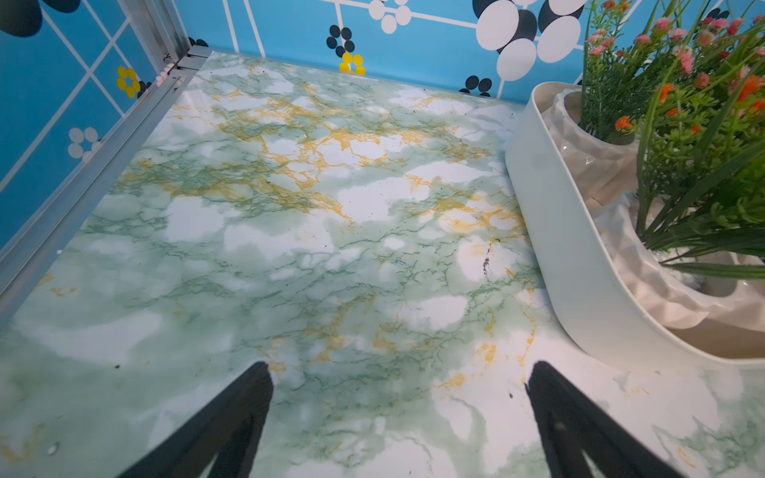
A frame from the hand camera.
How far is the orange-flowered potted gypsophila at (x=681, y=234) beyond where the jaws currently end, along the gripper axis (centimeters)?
Around 8.4 centimeters.
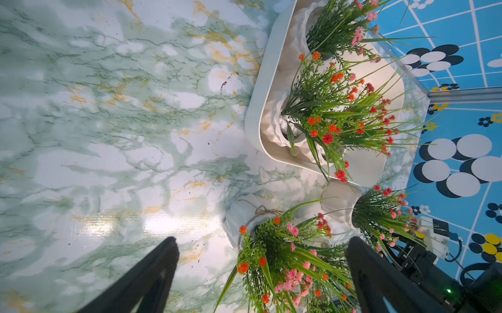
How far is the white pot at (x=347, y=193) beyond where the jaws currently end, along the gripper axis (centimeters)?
Around 25.4 centimeters.
